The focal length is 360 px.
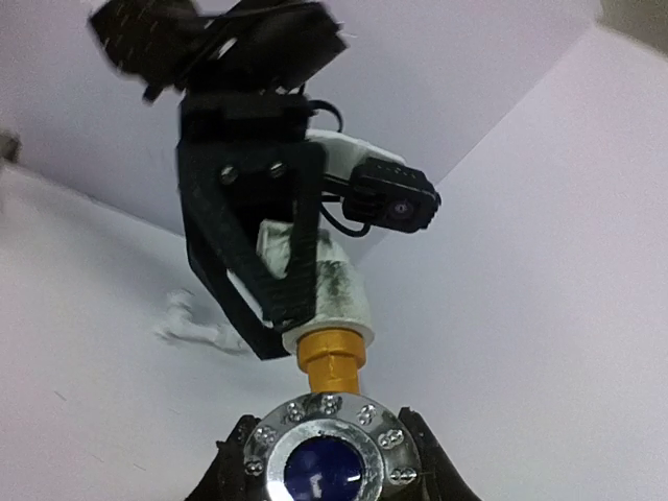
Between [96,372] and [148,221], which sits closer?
[96,372]

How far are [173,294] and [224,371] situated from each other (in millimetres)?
139

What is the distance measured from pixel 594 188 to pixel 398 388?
0.523m

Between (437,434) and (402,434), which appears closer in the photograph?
(402,434)

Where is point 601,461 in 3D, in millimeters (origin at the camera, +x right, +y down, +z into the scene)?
(399, 306, 352)

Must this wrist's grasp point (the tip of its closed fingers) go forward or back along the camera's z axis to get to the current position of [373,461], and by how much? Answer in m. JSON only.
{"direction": "back", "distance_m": 0.023}

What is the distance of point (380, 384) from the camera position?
0.677 metres

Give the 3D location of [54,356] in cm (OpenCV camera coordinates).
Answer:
(-30.4, 11.8, 31.2)

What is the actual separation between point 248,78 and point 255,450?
20.3cm

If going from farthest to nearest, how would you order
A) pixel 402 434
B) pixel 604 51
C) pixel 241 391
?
pixel 604 51 → pixel 241 391 → pixel 402 434

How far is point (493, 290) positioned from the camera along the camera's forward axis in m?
0.594

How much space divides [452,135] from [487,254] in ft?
0.834

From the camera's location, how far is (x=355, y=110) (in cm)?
59.0

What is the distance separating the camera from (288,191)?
0.517 ft

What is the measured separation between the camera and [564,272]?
0.510 meters

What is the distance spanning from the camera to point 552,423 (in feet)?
1.422

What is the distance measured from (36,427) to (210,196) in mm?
328

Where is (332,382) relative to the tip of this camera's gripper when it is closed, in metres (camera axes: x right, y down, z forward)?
(0.000, -0.006, 0.025)

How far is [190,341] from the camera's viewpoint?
482mm

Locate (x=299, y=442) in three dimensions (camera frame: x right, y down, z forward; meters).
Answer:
(-0.007, 0.045, 0.077)

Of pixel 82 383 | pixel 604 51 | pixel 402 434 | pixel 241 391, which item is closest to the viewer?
pixel 402 434

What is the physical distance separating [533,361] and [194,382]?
512 millimetres

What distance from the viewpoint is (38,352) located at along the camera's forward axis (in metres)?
0.298

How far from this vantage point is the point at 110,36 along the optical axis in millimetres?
173

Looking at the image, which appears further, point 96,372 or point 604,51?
point 604,51

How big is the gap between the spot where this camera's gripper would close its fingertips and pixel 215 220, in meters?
0.086

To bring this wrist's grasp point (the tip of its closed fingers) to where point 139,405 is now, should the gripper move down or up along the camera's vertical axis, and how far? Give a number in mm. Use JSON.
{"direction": "down", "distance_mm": 128}
